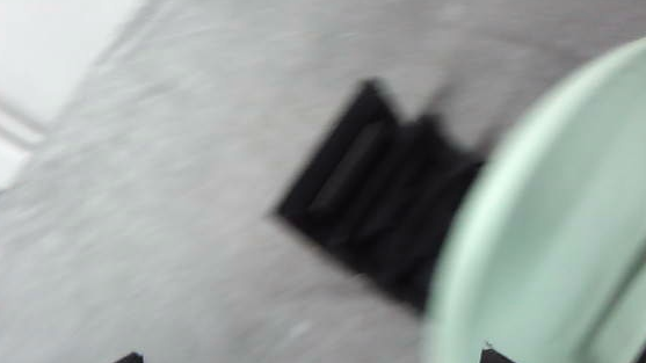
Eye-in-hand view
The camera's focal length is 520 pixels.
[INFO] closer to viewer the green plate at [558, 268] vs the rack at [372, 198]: The green plate
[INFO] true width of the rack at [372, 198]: 10.6 centimetres
